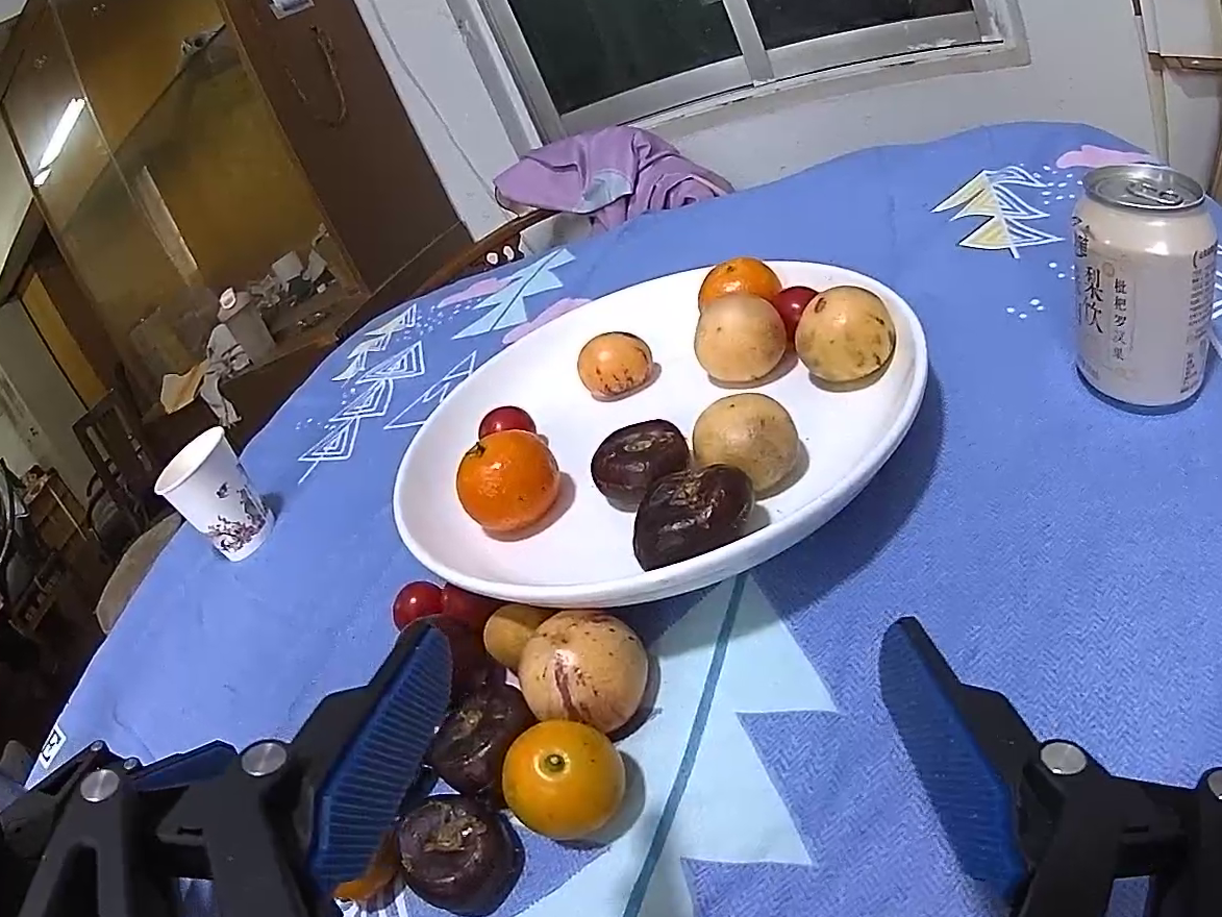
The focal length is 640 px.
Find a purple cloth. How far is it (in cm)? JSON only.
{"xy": [602, 170], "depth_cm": 108.4}
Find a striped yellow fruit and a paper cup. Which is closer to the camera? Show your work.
Striped yellow fruit: at (583, 667), depth ≈ 19.3 cm
Paper cup: at (214, 493), depth ≈ 37.4 cm
Compare the depths: 19.3 < 37.4
Closer to the camera: striped yellow fruit
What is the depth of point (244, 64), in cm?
86.8
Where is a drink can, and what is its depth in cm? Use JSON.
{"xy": [1146, 290], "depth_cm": 18.4}
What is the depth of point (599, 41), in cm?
130.5
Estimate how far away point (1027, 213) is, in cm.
36.6
